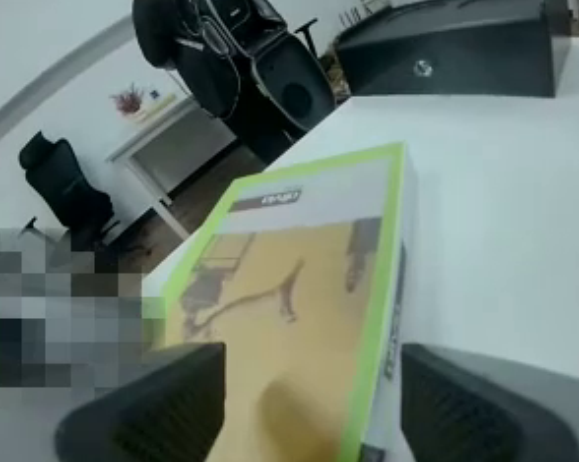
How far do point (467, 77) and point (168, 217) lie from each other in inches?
67.01

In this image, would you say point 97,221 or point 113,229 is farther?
point 113,229

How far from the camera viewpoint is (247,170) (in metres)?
2.23

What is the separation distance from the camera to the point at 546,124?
0.17 meters

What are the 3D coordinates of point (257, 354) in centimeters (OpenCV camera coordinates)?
(-1.5, 5.5, 12.7)

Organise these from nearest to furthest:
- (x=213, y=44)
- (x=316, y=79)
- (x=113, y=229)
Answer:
(x=213, y=44), (x=316, y=79), (x=113, y=229)

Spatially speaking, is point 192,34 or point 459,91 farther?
point 192,34

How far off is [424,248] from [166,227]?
232.8 centimetres

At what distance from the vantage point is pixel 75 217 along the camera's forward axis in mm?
1947

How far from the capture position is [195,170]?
2.60 meters

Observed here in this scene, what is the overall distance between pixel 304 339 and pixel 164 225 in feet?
7.86

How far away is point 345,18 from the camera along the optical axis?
8.798 feet

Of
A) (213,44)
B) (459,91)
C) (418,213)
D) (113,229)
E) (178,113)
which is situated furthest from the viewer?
(113,229)

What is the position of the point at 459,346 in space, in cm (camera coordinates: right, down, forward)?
(7.4, 5.2, 11.6)

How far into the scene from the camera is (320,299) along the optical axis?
132 millimetres

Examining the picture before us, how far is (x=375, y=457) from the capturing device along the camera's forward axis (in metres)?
0.09

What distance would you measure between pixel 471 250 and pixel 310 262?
0.09 meters

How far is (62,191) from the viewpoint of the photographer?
1868 mm

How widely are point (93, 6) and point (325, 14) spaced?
2154 millimetres

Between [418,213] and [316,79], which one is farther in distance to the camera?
[316,79]

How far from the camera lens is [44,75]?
1688 mm

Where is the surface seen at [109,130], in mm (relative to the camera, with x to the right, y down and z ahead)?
(-1451, -776, 2100)

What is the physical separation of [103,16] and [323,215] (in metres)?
2.61
